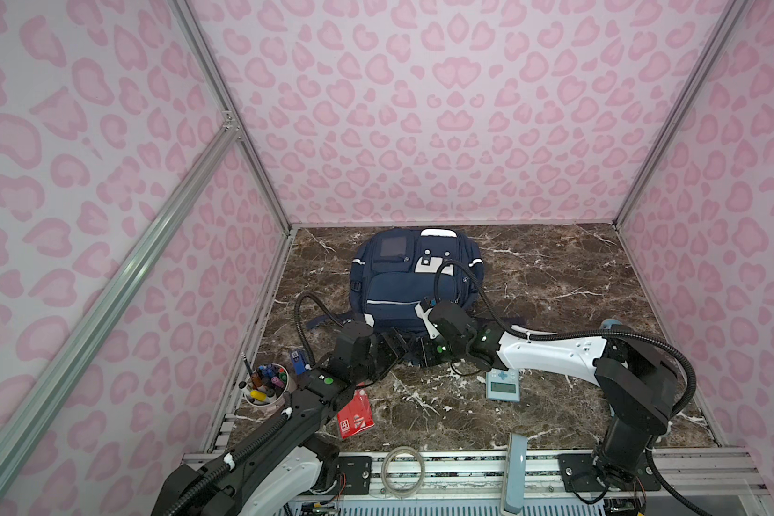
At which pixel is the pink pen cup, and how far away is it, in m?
(262, 381), 0.744 m
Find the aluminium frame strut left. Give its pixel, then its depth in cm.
(139, 256), 63.9 cm
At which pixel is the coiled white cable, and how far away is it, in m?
(408, 449), 0.767 m
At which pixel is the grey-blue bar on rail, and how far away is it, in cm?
(518, 443), 75.6 cm
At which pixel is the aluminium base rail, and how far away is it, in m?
(448, 473), 0.758 m
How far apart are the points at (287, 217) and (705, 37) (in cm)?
129.2
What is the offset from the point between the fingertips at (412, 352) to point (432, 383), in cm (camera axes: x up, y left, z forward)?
-8.9, -4.8, 4.0
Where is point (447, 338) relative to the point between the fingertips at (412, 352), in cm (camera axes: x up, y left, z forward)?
7.0, -7.8, -15.2
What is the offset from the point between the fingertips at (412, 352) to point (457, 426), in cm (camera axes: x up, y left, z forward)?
-16.4, -10.6, -2.7
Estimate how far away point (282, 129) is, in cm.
99.5
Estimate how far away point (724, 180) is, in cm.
83.1
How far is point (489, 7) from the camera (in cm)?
78.6
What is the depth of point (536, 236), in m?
1.199
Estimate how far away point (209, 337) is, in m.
0.882
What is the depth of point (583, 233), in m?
1.203
